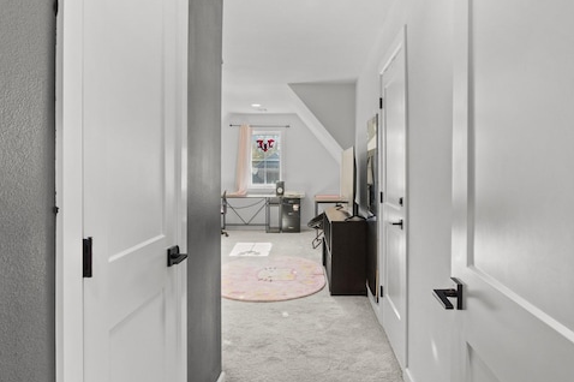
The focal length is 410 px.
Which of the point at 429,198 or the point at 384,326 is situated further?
the point at 384,326

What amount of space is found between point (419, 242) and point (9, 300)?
1.78 meters

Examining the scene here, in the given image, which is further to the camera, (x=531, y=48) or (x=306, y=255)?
(x=306, y=255)

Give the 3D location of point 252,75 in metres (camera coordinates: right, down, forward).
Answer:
(-0.41, -1.42, 4.92)

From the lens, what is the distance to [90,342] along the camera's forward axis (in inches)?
37.4

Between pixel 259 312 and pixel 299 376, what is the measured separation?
1.10m

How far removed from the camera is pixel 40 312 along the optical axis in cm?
80

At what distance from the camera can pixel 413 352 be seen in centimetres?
218

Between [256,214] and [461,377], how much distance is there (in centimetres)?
717

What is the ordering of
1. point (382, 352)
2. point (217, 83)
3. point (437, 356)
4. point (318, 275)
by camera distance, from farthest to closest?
1. point (318, 275)
2. point (382, 352)
3. point (217, 83)
4. point (437, 356)

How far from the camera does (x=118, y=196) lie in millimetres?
1085

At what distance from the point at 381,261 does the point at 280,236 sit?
415 cm

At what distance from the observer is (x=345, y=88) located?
532 cm

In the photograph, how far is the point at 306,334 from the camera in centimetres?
299

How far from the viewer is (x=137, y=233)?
3.99ft

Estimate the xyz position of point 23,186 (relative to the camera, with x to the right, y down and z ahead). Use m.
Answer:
(-0.46, -0.01, 0.73)

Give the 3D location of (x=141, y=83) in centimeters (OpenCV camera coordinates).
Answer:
(-43, -32, 120)

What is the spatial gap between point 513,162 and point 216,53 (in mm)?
1732

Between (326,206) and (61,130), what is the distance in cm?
712

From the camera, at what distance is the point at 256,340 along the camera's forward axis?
290cm

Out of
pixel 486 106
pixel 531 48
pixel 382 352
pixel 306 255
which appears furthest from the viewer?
pixel 306 255

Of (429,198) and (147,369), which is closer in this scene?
(147,369)

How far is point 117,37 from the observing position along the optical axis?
3.43 feet
